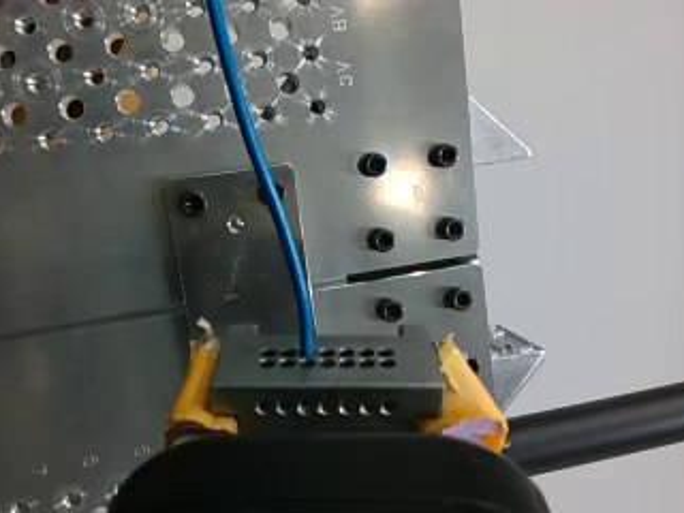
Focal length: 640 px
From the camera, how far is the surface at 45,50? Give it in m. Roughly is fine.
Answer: 0.23 metres
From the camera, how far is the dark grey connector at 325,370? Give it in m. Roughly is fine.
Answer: 0.12 metres
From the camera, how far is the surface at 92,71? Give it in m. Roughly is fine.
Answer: 0.23 metres
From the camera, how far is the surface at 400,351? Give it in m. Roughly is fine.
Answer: 0.13 metres
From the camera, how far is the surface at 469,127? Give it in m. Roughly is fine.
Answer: 0.27 metres
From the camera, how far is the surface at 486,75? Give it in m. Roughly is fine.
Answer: 0.30 metres
